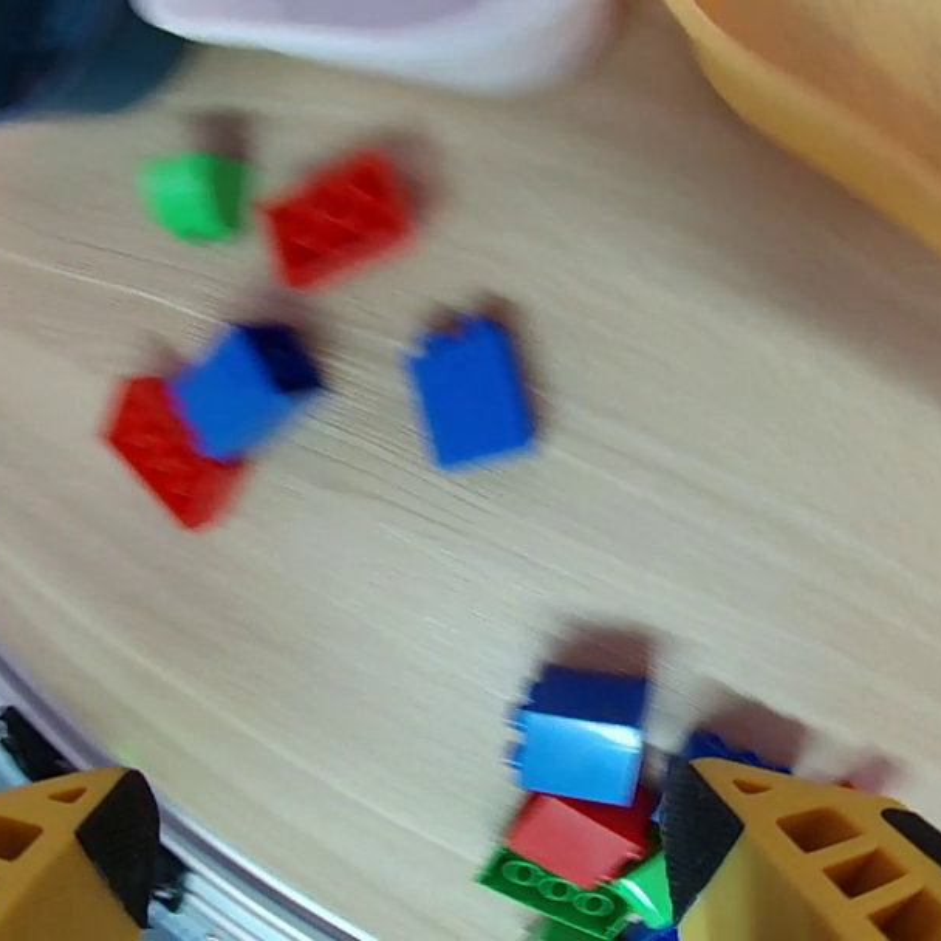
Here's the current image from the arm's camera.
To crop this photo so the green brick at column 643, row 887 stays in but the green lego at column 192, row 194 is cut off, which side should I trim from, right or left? left
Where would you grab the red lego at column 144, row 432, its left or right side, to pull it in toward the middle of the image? right
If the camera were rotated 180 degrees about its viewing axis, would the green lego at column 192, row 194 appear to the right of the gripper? yes
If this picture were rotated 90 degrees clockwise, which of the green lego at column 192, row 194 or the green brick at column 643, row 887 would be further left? the green brick
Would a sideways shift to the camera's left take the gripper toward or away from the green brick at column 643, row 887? away from
